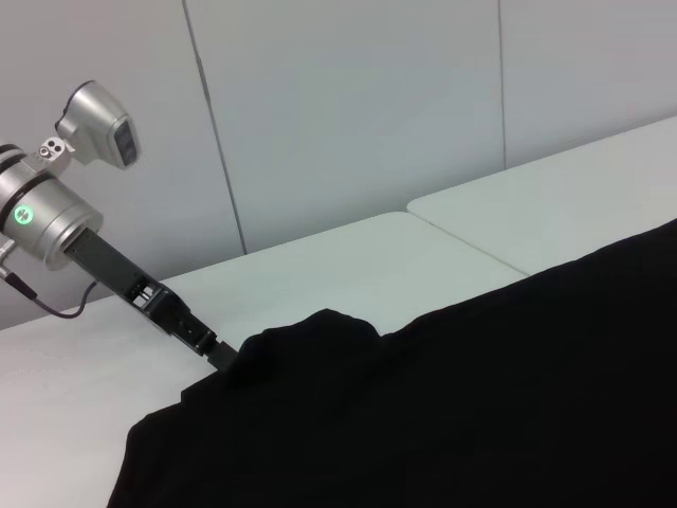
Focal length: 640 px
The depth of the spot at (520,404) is 44.2 centimeters.
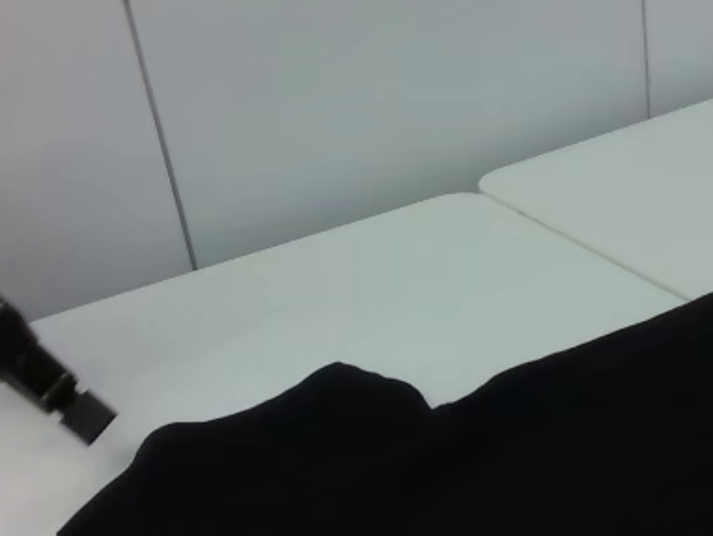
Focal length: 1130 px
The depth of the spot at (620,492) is 46.5 centimeters.
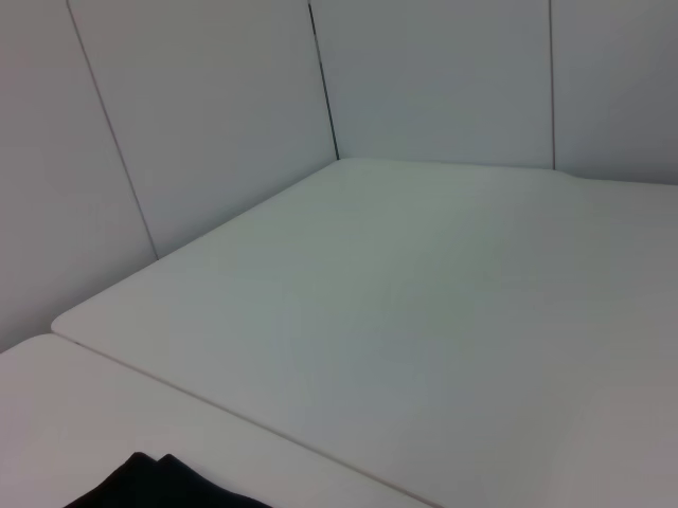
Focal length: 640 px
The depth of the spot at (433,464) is 46.0 centimeters.
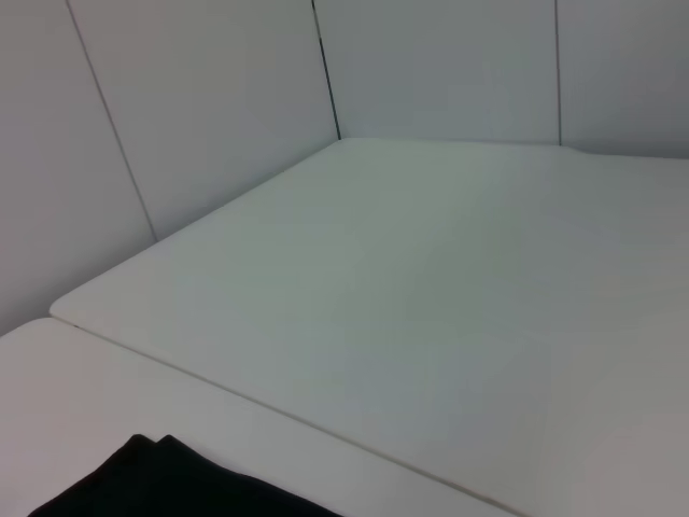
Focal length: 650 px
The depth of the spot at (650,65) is 75.1 centimeters.
